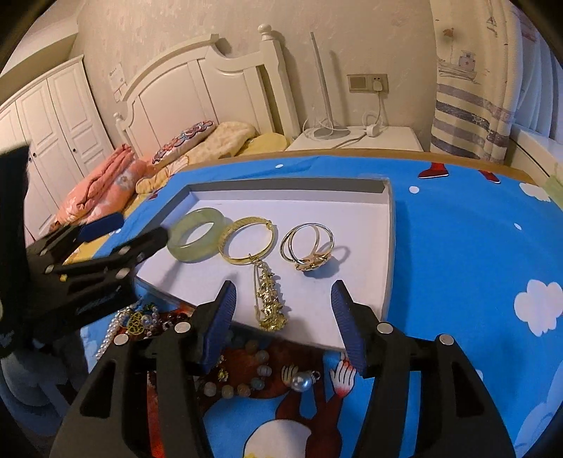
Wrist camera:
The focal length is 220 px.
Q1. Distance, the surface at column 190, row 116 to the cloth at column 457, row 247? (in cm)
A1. 138.3 cm

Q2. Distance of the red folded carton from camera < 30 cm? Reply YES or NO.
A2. I can't find the red folded carton in this picture.

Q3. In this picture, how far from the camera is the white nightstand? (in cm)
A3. 72.4 cm

